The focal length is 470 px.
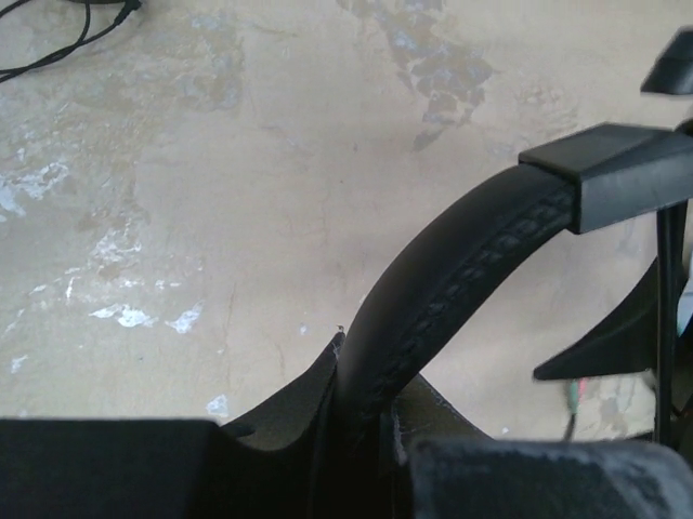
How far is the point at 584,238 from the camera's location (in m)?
0.445

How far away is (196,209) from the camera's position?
0.366m

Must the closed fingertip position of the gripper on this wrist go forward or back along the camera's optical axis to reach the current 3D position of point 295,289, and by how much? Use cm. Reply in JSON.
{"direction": "forward", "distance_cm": 23.2}

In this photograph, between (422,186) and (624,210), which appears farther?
(422,186)

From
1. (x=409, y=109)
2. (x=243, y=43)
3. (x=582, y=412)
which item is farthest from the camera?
(x=582, y=412)

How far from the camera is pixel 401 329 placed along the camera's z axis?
0.080 metres

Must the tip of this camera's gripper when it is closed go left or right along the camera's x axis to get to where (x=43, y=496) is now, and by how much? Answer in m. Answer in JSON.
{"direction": "left", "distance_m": 0.029}

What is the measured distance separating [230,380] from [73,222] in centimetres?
15.8

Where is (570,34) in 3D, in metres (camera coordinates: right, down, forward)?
(0.228, -0.230, 0.451)

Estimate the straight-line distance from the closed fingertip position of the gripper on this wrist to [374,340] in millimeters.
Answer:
65

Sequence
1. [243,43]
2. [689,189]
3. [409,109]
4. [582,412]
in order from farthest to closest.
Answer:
[582,412] > [409,109] > [243,43] > [689,189]

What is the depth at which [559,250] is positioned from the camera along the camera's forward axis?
438 millimetres

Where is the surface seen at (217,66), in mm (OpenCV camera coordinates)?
(-99, -150, 374)

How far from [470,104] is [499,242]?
38.5 cm

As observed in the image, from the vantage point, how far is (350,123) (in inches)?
15.58

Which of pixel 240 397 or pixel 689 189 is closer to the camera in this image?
pixel 689 189

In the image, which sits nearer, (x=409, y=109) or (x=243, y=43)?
(x=243, y=43)

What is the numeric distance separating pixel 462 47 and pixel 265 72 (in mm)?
183

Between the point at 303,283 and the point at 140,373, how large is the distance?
5.29 inches

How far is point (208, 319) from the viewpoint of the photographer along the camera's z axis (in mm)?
365

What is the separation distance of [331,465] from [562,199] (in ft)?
0.208

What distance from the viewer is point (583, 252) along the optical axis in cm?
44.4

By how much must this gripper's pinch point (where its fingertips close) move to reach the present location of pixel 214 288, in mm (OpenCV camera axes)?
(-107, -4, 219)

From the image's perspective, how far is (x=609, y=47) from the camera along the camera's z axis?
0.462 m

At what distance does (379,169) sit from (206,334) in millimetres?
193

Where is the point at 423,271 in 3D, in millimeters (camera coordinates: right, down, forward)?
(14, 2, 80)

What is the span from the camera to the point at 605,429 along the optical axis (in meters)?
0.443
